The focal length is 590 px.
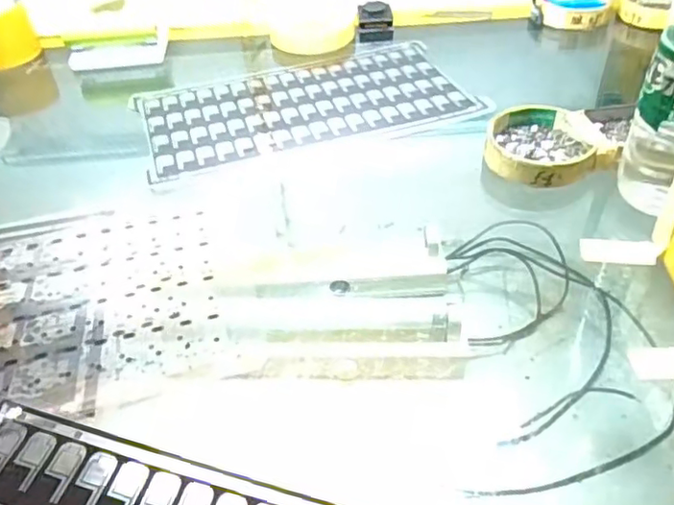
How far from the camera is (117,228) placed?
424 millimetres

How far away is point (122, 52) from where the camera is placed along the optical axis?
63.7cm

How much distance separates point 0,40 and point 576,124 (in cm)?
59.8

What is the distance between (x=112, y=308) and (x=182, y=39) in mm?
424

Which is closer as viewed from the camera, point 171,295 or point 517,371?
point 171,295

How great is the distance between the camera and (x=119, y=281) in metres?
0.384

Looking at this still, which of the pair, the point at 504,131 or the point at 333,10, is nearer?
the point at 504,131

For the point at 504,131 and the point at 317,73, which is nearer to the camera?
the point at 504,131

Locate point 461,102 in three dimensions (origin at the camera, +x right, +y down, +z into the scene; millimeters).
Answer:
(114, -138, 541)

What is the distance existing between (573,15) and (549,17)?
25 mm

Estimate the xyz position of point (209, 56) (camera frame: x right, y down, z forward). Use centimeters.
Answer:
(-15.3, -23.7, 71.2)

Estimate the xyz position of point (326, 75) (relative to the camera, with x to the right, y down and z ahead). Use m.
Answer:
(-0.010, -0.179, 0.598)

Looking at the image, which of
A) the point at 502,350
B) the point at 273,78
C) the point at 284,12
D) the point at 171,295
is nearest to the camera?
the point at 171,295

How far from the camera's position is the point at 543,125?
49.2 centimetres

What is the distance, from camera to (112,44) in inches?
24.92

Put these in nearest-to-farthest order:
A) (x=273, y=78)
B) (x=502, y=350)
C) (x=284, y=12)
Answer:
(x=502, y=350), (x=273, y=78), (x=284, y=12)

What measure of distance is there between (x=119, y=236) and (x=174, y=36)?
13.63 inches

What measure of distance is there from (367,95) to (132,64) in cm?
27.3

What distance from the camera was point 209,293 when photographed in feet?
1.226

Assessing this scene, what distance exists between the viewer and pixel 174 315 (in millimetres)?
359

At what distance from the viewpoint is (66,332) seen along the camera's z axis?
0.355m

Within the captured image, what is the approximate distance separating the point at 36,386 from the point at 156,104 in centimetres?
32.2

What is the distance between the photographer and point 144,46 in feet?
2.096
